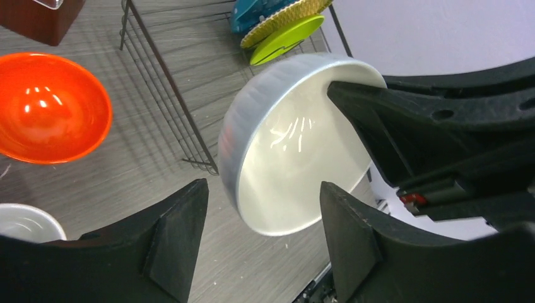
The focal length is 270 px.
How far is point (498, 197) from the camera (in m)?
0.12
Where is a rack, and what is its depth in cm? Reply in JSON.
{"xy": [179, 41], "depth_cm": 43.3}
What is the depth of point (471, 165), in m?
0.13
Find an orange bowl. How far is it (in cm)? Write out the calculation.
Position in the image: (54, 99)
Endpoints: (56, 55), (56, 163)
Size in the image = 163 - 55 = 108 px
True size ≈ 10.9 cm
Depth = focal length · true size / size in the image = 270 · 10.9 / 108 = 27.2 cm
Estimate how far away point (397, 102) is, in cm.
14.9
